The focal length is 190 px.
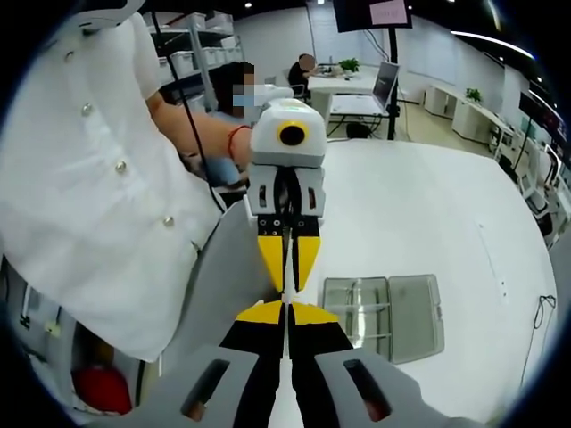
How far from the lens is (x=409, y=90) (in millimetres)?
3117

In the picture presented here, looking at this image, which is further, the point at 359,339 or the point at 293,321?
the point at 359,339

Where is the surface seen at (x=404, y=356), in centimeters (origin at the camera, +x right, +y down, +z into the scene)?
(19.6, 22.8, 20.2)

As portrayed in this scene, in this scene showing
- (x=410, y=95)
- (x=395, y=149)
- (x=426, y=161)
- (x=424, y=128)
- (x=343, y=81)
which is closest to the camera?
(x=426, y=161)

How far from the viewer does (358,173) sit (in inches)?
22.10

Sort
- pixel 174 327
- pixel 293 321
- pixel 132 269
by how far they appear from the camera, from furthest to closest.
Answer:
pixel 174 327 > pixel 132 269 > pixel 293 321

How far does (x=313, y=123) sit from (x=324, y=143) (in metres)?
0.026

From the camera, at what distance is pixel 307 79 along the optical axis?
2.617 meters

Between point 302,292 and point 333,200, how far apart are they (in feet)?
0.871

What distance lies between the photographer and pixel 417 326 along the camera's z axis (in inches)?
9.19

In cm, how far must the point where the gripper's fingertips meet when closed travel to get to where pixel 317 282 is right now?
24.6

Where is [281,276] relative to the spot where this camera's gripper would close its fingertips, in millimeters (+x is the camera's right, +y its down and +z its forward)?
(-8, -12, 31)

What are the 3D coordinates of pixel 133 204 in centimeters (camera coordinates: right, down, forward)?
(-15.8, -1.4, 14.9)

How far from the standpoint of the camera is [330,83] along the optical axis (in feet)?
6.044

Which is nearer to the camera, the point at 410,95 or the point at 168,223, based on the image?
the point at 168,223

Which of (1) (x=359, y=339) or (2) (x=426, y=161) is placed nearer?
(1) (x=359, y=339)

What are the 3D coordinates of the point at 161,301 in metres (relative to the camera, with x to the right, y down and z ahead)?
(-0.144, 0.097, 0.169)

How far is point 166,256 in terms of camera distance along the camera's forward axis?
0.600 ft

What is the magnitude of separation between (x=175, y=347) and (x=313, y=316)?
22.0 centimetres

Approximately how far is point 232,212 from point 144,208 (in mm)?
171

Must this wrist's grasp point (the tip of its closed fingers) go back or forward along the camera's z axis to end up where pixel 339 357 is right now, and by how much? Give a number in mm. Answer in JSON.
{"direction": "back", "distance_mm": 73}

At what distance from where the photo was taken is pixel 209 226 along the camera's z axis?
273mm

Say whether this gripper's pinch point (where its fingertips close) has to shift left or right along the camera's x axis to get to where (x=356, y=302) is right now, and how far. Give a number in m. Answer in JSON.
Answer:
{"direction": "right", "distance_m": 0.128}

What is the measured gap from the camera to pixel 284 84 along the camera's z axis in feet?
11.627

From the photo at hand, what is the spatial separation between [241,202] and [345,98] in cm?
88.9

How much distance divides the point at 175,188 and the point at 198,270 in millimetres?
124

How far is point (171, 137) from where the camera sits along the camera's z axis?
272 millimetres
